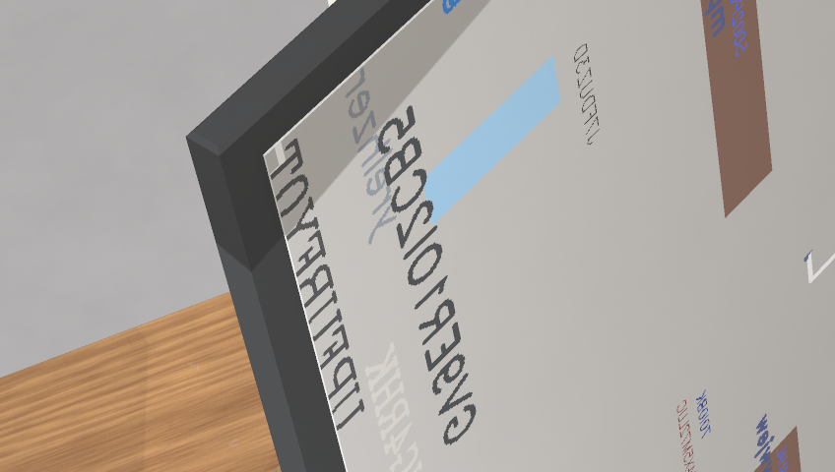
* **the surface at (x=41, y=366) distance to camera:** 116.2 centimeters
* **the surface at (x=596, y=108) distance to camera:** 66.6 centimeters
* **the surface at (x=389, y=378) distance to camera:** 65.1 centimeters
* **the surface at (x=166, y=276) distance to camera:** 218.4 centimeters
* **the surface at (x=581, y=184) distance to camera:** 67.5 centimeters
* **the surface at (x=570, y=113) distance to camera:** 65.9 centimeters
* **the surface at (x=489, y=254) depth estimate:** 65.9 centimeters
